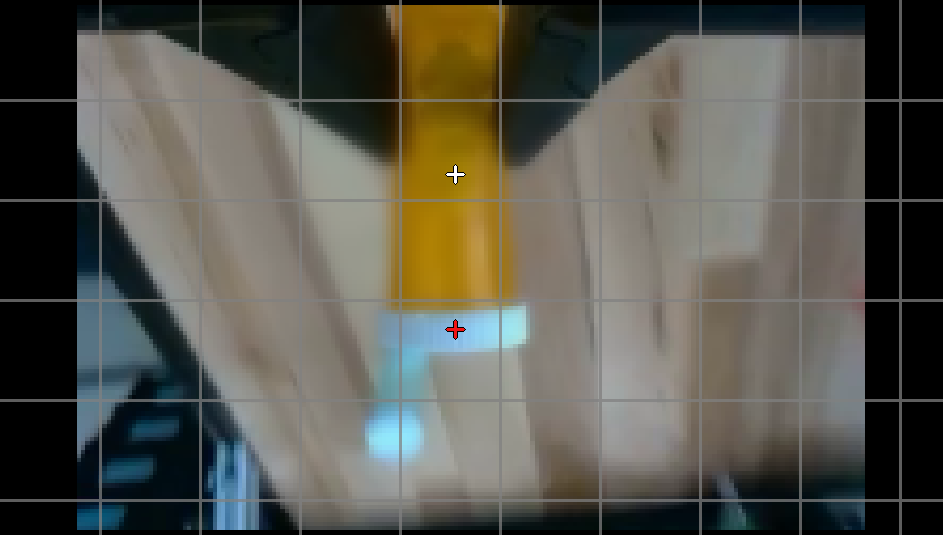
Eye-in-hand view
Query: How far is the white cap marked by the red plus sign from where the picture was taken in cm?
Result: around 8.6 cm
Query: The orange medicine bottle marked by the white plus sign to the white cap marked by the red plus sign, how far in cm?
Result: around 2.5 cm
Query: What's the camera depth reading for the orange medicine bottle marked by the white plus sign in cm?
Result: around 8.9 cm
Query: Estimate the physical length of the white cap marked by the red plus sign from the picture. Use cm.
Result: around 2.6 cm
